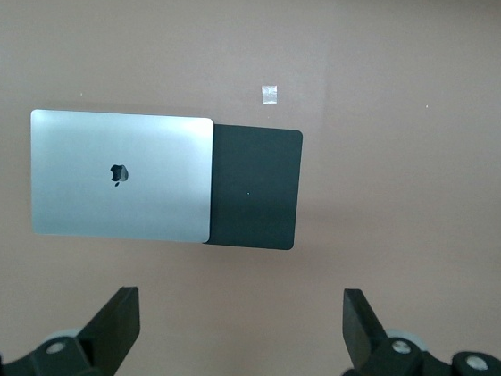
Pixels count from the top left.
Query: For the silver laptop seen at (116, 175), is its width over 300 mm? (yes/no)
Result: no
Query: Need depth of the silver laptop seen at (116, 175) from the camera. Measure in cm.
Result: 57.8 cm
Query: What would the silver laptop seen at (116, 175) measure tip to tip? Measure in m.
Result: 0.304 m
